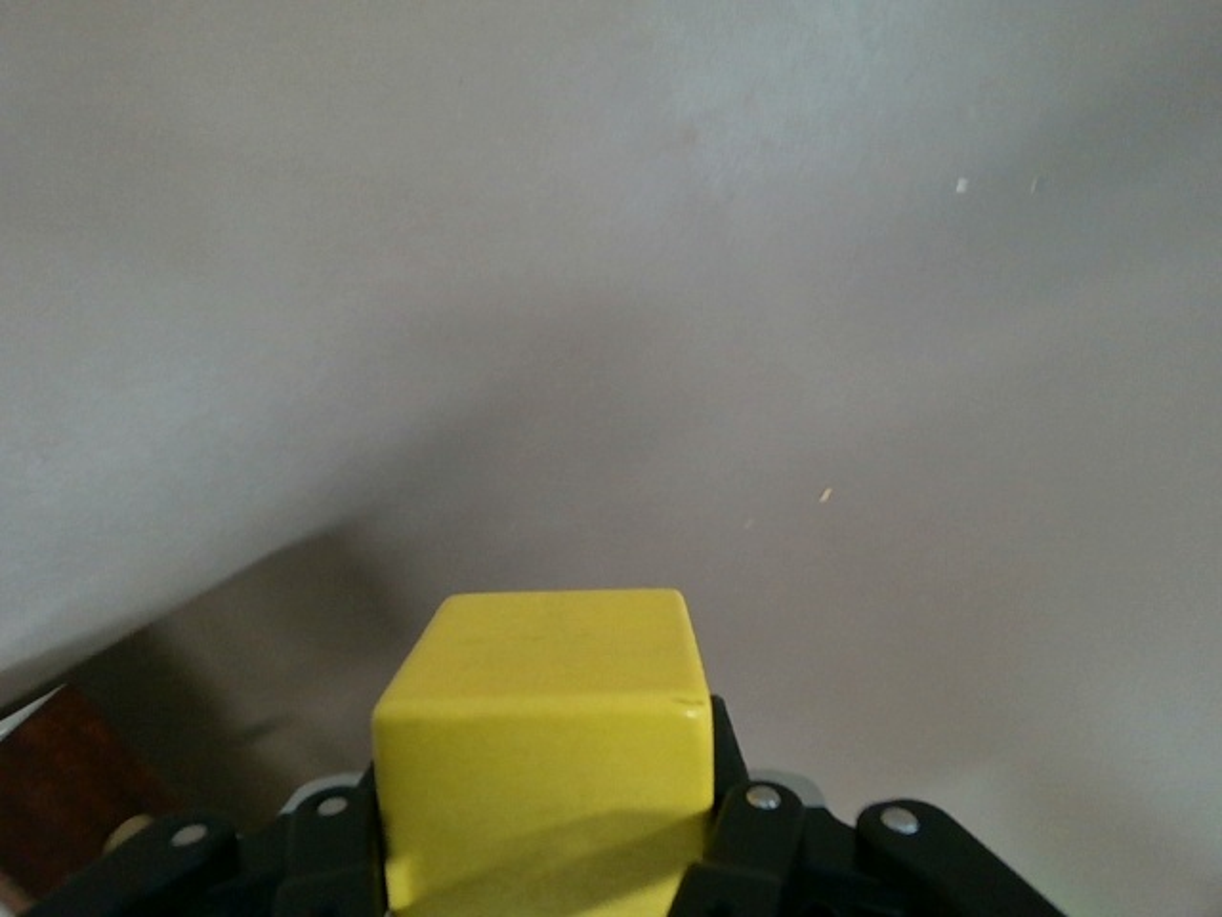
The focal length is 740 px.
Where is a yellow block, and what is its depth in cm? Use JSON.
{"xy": [545, 717], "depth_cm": 11.2}
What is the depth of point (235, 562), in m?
0.41
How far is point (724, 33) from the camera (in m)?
0.34
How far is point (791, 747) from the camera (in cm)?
46.0
